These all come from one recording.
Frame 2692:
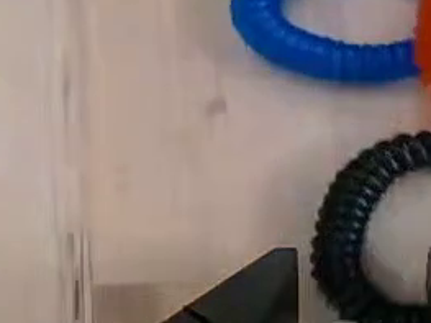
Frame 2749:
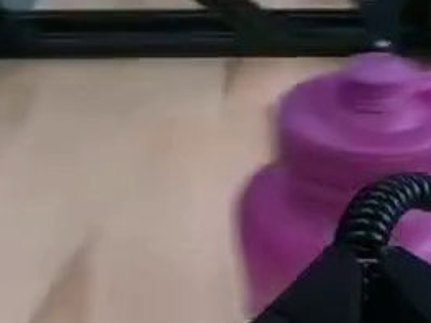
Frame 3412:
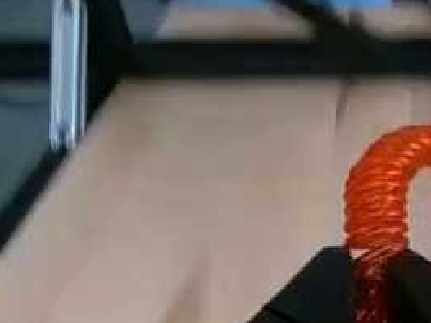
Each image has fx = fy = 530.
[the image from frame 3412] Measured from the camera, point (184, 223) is 38.6 centimetres away.
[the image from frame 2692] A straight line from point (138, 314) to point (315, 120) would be 5.6 centimetres long.
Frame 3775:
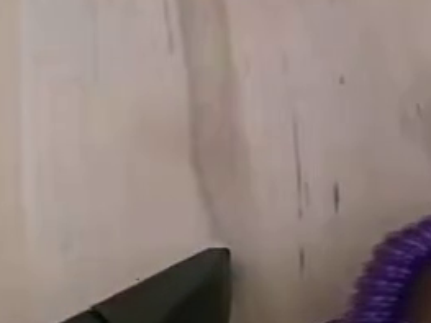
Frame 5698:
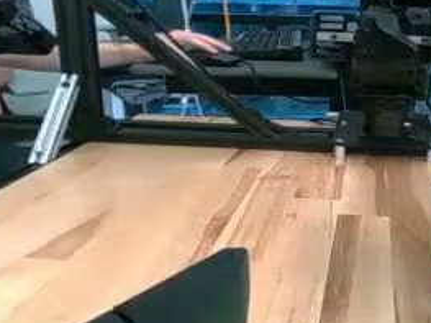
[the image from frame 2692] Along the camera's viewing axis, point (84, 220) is 12.5 centimetres out.
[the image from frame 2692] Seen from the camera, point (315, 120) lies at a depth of 11.7 centimetres.
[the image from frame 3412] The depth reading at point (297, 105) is 46.7 centimetres.
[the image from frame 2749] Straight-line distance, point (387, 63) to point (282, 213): 6.4 centimetres.
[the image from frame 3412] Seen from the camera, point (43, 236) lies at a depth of 40.5 centimetres.
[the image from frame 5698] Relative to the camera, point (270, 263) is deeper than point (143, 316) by 38.2 centimetres.
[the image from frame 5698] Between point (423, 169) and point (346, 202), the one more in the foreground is point (346, 202).
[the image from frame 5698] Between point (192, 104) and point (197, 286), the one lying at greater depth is point (192, 104).
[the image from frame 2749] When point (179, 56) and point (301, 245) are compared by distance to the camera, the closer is point (301, 245).
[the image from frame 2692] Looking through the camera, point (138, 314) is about 11.4 centimetres away.
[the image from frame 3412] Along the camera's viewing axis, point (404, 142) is 11.1 centimetres out.
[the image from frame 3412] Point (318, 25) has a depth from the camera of 45.6 centimetres.
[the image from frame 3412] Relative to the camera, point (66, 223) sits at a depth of 41.1 centimetres.
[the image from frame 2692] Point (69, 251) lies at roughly 12.3 centimetres from the camera.
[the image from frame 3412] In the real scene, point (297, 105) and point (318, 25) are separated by 7.2 centimetres, point to point.
